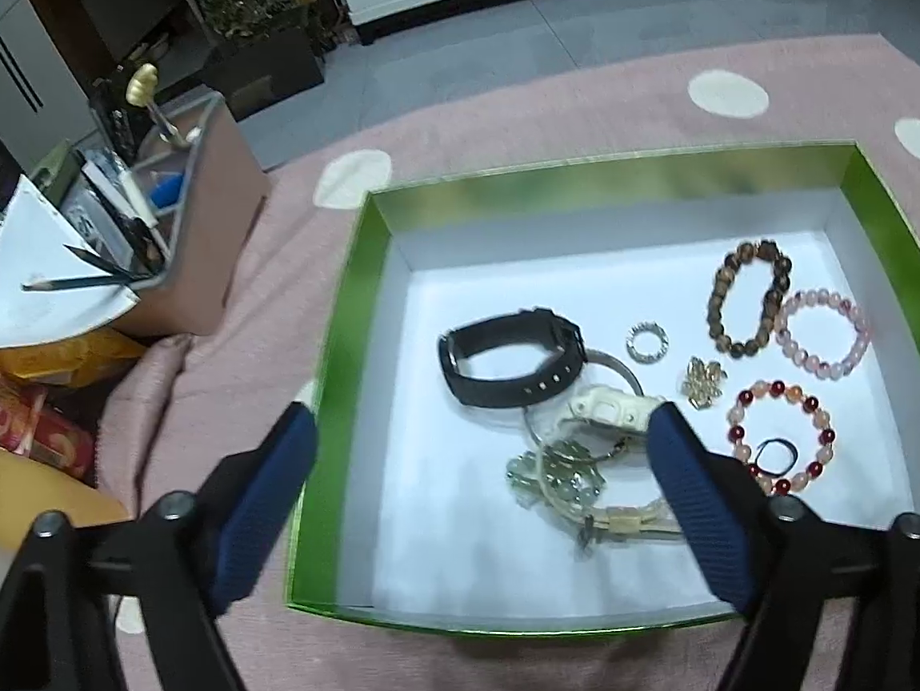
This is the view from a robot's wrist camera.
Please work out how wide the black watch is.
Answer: About 6.7 cm, judging by the image.
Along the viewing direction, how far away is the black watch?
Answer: 24.6 cm.
